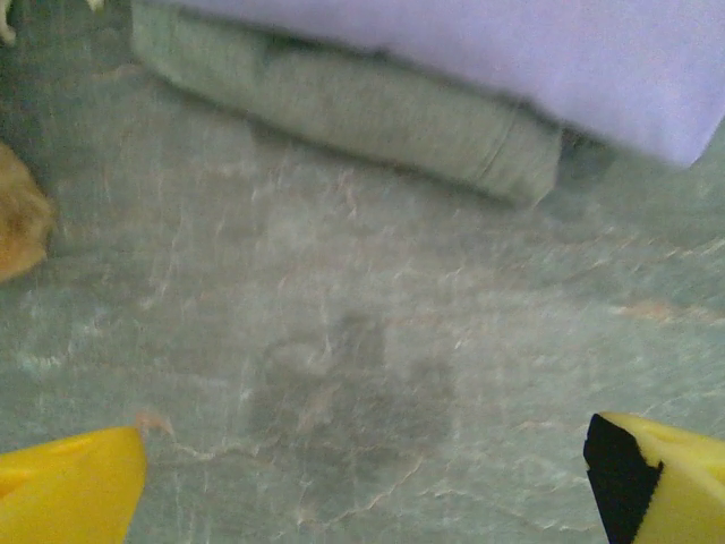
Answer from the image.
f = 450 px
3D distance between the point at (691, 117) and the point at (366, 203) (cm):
13
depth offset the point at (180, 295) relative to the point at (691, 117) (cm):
4
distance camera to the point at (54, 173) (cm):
21
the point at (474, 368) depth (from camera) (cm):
20
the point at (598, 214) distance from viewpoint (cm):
21
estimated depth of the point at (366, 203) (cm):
21
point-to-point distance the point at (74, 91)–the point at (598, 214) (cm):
27
